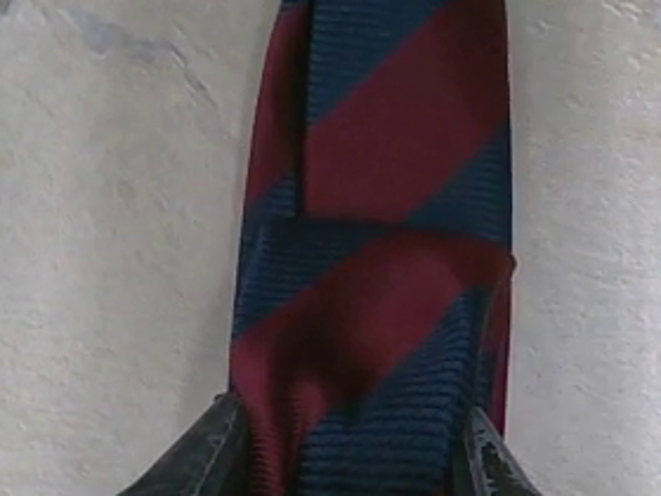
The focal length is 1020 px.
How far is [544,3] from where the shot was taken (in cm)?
18.3

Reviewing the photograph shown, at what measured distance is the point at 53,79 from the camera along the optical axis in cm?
18.1

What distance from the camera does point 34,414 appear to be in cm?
16.7

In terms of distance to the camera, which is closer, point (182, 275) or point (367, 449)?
point (367, 449)

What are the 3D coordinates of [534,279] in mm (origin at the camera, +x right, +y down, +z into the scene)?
(35, 5, 170)

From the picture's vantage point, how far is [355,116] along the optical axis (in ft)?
0.52

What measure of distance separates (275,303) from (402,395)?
2.4 cm

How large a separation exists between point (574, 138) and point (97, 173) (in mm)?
82

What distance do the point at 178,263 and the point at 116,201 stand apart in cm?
1.5

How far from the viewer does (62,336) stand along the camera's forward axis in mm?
170

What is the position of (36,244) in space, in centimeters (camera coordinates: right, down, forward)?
(-4.9, -0.1, 17.4)

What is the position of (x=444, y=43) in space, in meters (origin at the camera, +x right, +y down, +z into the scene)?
(0.018, -0.032, 0.157)

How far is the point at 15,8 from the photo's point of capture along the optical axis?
18.5 centimetres

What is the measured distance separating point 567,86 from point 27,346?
102mm

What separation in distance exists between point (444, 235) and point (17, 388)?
74 millimetres

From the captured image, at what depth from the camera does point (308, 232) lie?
0.493 ft

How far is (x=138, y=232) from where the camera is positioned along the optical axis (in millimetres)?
174

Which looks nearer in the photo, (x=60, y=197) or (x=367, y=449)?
(x=367, y=449)

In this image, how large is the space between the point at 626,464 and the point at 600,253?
35 millimetres

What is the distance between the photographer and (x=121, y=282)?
0.17 m
